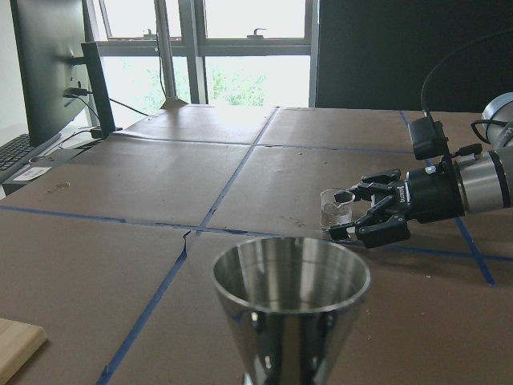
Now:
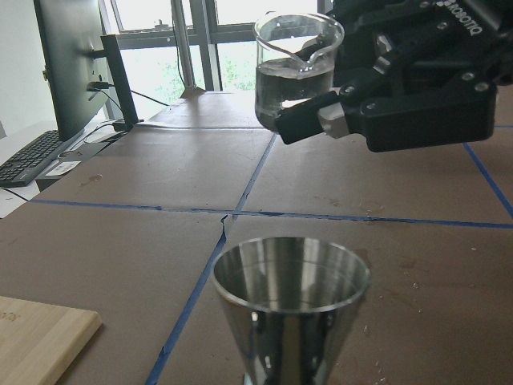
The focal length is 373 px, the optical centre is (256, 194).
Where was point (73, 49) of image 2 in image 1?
[51, 54]
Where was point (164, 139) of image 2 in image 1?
[139, 149]
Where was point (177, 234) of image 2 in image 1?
[137, 248]
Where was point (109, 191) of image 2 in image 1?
[74, 200]
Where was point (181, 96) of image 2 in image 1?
[161, 107]
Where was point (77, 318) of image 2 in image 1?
[20, 333]
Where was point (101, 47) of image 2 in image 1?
[81, 54]
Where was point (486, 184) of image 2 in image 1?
hidden
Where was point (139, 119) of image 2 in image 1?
[117, 128]
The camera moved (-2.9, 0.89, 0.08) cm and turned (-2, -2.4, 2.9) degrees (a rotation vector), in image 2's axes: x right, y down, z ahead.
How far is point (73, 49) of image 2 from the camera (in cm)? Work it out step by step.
Same point in image 1: (51, 54)
Lens distortion: small
Corrected for the turn = (51, 54) rotated by (2, 2.4, -2.9) degrees = (61, 52)
Disparity in x = 61 − 73 = -12 px
Pixels from centre = 61 − 256 = -195 px
Depth = (focal length × move right − pixels from centre × move ahead) / disparity = (373 × (-2.9) − (-195) × 0.08) / (-12) = (-1081.7 − (-15.6)) / (-12) = -1066.1 / (-12) = 88.8 cm
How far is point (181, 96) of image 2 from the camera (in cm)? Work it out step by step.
Same point in image 1: (161, 107)
Lens distortion: small
Corrected for the turn = (161, 107) rotated by (2, 2.4, -2.9) degrees = (172, 99)
Disparity in x = 172 − 181 = -9 px, too small to triangulate
Depth ≈ 127.9 cm
